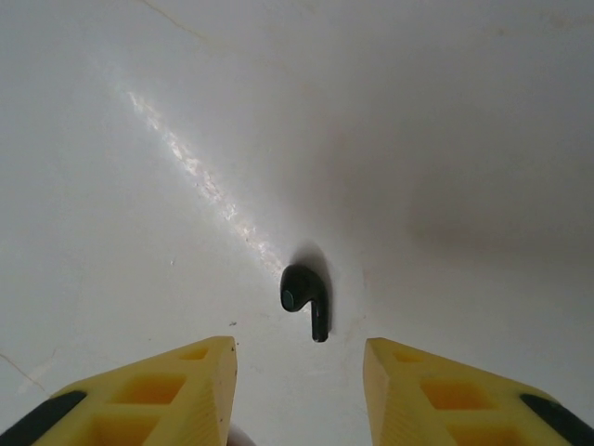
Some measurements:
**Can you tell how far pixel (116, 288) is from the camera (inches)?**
6.1

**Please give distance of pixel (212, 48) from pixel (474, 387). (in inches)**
4.4

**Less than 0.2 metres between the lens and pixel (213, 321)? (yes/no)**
yes

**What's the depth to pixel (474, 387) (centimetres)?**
6.7

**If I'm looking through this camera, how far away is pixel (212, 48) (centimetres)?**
11.1

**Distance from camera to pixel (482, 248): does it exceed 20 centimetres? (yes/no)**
no

